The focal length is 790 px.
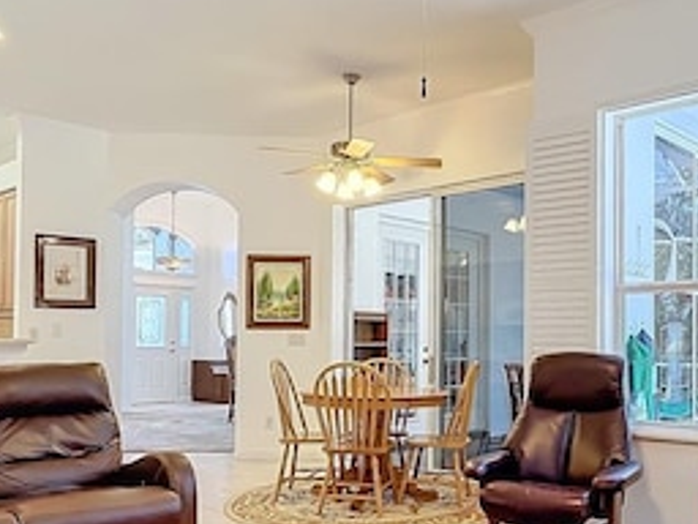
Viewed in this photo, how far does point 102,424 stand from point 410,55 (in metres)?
3.03

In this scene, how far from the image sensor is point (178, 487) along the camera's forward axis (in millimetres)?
3430

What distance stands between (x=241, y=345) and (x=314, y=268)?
3.15 ft

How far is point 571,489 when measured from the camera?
3328 mm

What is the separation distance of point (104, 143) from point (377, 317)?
2863mm

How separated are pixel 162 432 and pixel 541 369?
5855mm

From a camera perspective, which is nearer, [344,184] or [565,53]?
[565,53]

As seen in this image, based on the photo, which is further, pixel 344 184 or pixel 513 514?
pixel 344 184

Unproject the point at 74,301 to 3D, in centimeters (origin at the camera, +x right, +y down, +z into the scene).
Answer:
(-227, 38, 711)

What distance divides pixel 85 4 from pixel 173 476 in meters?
2.79

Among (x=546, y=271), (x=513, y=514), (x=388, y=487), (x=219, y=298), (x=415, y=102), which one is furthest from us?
(x=219, y=298)

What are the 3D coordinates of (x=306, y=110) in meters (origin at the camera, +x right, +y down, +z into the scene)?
(-0.29, -1.21, 6.75)

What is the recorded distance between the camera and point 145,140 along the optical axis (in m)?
7.59

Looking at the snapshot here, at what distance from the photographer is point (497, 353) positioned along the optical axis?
6526 mm

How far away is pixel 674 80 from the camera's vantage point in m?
3.94

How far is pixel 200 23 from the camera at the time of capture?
500 cm

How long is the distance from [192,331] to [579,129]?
9.57 m

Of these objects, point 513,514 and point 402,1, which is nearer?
point 513,514

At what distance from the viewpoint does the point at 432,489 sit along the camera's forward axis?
5.58m

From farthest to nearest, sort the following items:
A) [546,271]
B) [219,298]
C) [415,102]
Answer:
[219,298] > [415,102] > [546,271]

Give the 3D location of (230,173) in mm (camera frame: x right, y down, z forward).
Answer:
(-1014, -768, 7511)

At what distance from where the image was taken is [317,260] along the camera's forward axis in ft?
23.8

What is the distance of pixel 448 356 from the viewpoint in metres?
6.55
